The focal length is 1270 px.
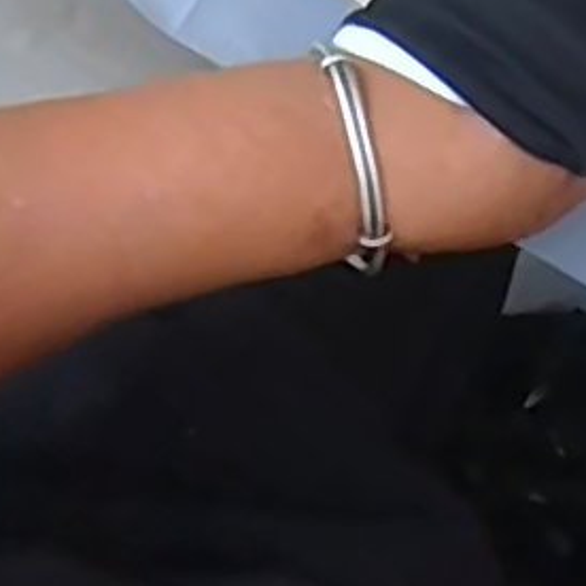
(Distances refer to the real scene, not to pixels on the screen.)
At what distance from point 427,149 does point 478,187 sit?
0.02 m

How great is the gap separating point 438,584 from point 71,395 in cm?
13.4

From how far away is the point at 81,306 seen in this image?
332 millimetres

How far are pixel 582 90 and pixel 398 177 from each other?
53mm

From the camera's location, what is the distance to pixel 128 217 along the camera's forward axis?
1.065 ft

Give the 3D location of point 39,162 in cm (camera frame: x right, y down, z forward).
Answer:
(-6.3, -3.3, 32.4)

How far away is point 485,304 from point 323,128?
0.20m

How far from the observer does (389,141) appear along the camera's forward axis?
334 mm

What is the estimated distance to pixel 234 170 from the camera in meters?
0.33

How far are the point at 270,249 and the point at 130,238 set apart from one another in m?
0.04

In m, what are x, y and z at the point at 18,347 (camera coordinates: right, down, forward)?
(-0.070, 0.014, 0.333)

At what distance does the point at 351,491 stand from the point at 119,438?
0.08 metres

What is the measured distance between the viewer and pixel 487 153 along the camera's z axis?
13.24 inches

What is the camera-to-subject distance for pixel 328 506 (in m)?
0.41

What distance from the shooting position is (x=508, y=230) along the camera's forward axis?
35.2cm

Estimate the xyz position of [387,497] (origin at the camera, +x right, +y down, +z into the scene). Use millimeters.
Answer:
(32, 69, 428)

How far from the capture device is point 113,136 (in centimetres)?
32.7

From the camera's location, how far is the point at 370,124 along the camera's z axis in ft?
1.09
